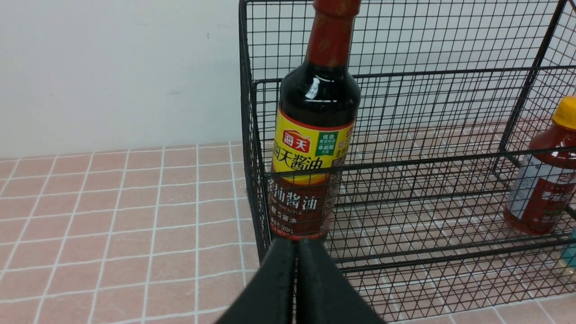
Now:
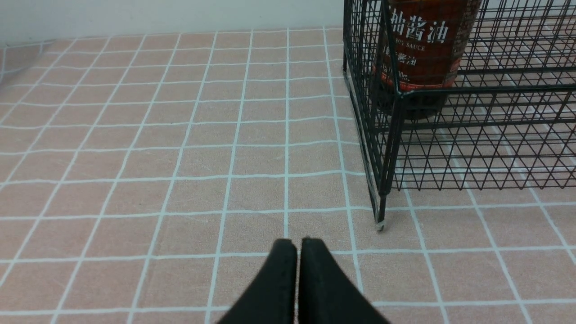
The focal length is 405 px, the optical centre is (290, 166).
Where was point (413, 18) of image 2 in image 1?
[290, 193]
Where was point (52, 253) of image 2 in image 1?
out of view
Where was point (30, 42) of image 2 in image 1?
out of view
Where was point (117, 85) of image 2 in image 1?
[28, 219]
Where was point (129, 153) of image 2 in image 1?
[42, 301]
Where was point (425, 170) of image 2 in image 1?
hidden
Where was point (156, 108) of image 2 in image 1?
[69, 244]
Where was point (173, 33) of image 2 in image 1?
[85, 153]
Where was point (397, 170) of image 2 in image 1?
hidden
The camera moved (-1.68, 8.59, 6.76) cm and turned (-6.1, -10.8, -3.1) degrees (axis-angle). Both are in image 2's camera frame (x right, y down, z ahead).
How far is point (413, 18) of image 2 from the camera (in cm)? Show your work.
Same point in image 1: (290, 193)
Lens distortion: small
With the camera's turn undone = (290, 193) rotated by (6.1, 10.8, 3.1) degrees = (367, 152)
Parallax in y = 152 - 18 = 134 px
Pixels from centre = 152 - 166 = -14 px
Depth = (focal length * move down - pixels from centre * move ahead) / parallax = (405 * 8.59 - (-14) * 6.76) / 134 = (3478.95 - (-94.64)) / 134 = 3573.59 / 134 = 26.7 cm
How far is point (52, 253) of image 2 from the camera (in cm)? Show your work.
Same point in image 1: out of view, so can't triangulate
Depth by eye: about 29.2 cm
